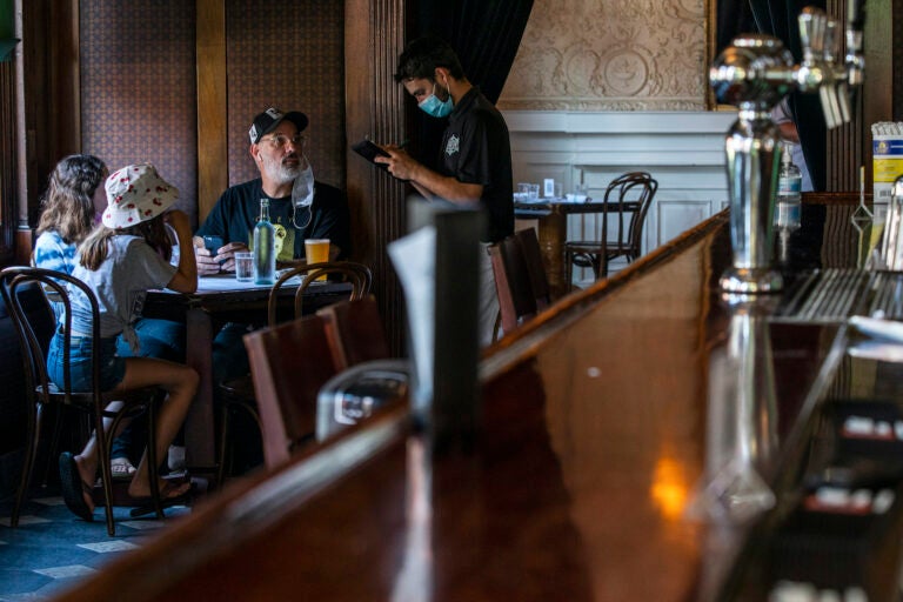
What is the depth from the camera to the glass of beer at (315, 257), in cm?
493.8
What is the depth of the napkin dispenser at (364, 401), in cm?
128.4
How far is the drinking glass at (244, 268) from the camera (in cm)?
476.2
